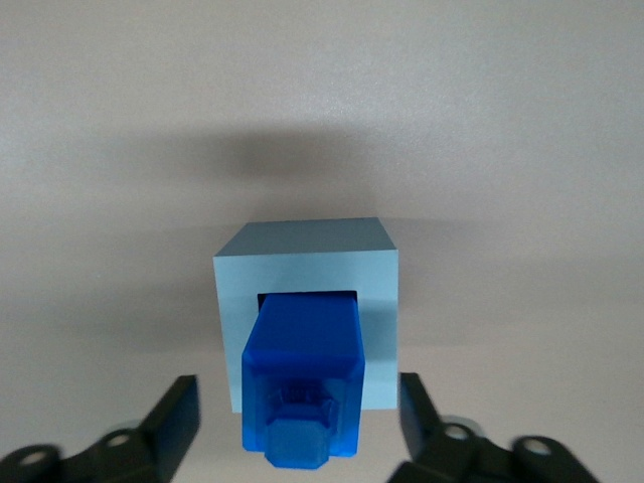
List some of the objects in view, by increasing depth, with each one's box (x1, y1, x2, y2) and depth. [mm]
- blue plastic block: [243, 292, 365, 469], 144 mm
- light blue box: [213, 218, 398, 413], 191 mm

